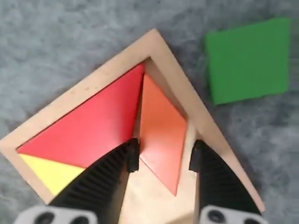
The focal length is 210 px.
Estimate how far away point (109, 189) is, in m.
0.087
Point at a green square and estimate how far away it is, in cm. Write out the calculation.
Location: (247, 58)
Opposite edges: (244, 26), (257, 97)
Apparent span = √((257 − 244)² + (97 − 26)²) = 72 px
Actual span ≈ 3.5 cm
Distance = focal length × actual span / apparent span = 210 × 3.5 / 72 = 10.2 cm
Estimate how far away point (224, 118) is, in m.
0.121
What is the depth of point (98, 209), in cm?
7.7
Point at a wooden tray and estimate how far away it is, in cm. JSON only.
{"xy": [85, 91], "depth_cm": 11.7}
